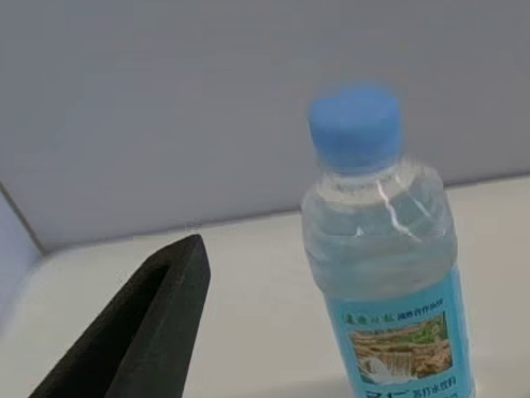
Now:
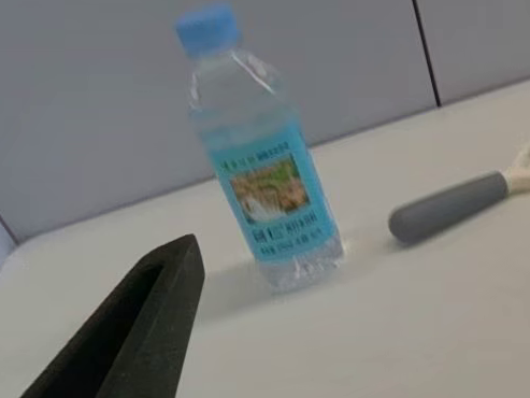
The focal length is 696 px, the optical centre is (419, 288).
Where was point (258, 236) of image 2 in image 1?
[373, 396]
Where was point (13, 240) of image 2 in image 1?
[38, 250]
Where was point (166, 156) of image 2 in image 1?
[239, 179]
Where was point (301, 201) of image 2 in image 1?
[441, 364]
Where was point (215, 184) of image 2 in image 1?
[296, 221]
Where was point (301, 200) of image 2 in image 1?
[442, 363]
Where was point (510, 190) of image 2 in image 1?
out of view
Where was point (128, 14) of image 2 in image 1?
[218, 4]
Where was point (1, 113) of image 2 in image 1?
[38, 106]
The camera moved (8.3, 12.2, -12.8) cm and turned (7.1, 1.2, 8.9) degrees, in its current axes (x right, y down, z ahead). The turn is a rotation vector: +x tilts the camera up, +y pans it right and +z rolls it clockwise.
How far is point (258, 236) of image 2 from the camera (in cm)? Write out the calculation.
Same point in image 1: (373, 396)
Lens distortion: small
Corrected for the turn = (373, 396) rotated by (-7.1, -1.2, -8.9) degrees = (381, 494)
Disparity in y = 494 − 236 = 258 px
Pixels from centre = 494 − 288 = 206 px
Depth = (focal length × move down − pixels from centre × move ahead) ÷ disparity = (696 × 12.2 − 206 × (-12.8)) ÷ 258 = (8491.2 − (-2636.8)) ÷ 258 = 11128 ÷ 258 = 43.1 cm
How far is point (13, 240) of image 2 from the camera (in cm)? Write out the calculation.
Same point in image 1: (38, 250)
Lens distortion: small
Corrected for the turn = (38, 250) rotated by (-7.1, -1.2, -8.9) degrees = (22, 398)
Disparity in y = 398 − 240 = 158 px
Pixels from centre = 398 − 288 = 110 px
Depth = (focal length × move down − pixels from centre × move ahead) ÷ disparity = (696 × 12.2 − 110 × (-12.8)) ÷ 158 = (8491.2 − (-1408)) ÷ 158 = 9899.2 ÷ 158 = 62.7 cm
